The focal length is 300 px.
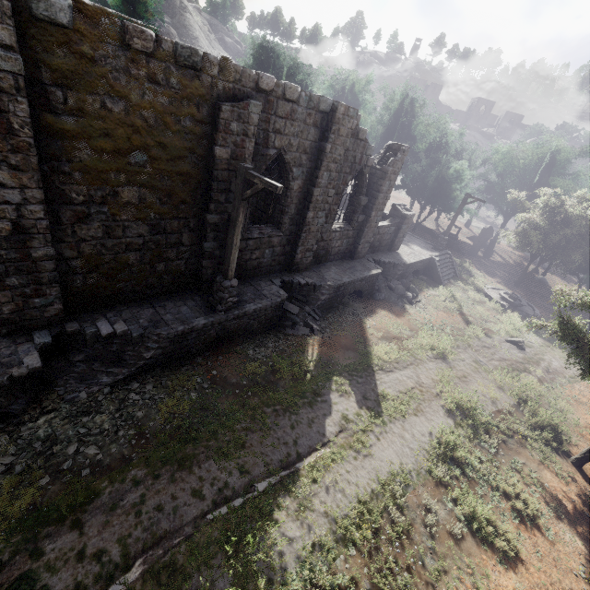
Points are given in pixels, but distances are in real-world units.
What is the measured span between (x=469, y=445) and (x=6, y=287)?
13.9m

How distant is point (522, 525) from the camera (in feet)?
26.4

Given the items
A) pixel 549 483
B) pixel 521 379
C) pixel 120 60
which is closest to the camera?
pixel 120 60

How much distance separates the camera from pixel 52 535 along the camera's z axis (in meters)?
5.26

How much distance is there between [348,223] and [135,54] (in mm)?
11822

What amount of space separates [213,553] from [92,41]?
10.2 meters

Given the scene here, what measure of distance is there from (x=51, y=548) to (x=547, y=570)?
10903mm

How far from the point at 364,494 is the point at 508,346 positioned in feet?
47.7

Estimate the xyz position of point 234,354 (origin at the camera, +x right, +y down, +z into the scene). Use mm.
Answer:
(-2136, 2104, 10438)

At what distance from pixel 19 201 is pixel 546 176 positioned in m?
45.8

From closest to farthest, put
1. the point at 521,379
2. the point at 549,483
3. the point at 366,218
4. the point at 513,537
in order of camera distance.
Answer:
the point at 513,537, the point at 549,483, the point at 521,379, the point at 366,218

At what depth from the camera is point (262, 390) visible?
9.46 metres

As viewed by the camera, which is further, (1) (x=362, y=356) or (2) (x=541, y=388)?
(2) (x=541, y=388)

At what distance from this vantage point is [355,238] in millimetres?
17141

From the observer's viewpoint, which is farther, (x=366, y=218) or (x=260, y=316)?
(x=366, y=218)

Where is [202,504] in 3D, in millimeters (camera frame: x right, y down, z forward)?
(-1987, 4499, 6328)

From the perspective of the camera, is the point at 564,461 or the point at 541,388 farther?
the point at 541,388

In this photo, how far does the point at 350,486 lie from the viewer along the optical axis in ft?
24.8

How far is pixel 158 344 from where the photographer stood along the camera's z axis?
8.54m

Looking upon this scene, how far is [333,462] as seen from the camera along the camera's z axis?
26.3 feet

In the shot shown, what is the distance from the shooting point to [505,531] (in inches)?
304

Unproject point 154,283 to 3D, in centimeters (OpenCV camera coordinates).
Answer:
(-460, -38, 966)

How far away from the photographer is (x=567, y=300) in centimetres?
982
